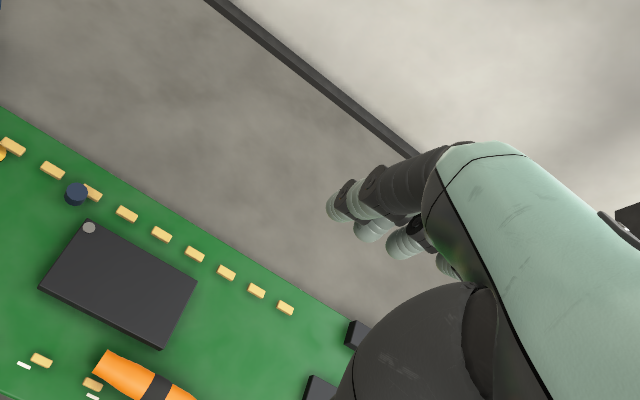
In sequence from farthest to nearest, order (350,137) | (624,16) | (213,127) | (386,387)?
(624,16), (350,137), (213,127), (386,387)

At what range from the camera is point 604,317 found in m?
0.074

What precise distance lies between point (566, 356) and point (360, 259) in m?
0.425

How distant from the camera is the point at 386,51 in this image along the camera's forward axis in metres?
1.493

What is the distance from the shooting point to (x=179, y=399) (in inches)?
12.80

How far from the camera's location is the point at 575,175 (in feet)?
5.354

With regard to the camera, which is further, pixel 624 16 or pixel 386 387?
pixel 624 16

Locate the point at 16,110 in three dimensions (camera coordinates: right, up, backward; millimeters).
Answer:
(-220, 65, -368)

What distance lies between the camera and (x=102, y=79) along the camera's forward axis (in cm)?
41.6

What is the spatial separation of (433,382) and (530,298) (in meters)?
0.025

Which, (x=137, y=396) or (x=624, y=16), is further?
(x=624, y=16)

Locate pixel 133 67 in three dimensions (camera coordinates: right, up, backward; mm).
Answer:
(-161, 114, -437)

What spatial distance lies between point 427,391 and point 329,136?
456 mm

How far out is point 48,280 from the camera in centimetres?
32.1

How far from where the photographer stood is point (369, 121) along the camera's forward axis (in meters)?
1.674

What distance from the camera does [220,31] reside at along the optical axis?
1.672ft

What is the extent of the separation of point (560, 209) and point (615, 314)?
32 millimetres

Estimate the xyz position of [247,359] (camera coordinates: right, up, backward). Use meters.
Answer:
(-0.055, -0.121, -0.386)

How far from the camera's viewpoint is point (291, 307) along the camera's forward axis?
0.420 m

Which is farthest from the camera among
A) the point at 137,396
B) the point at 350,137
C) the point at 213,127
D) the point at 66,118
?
the point at 350,137

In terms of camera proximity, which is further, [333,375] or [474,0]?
[474,0]

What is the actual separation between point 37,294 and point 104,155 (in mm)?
118

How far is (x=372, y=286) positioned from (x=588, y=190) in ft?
4.719
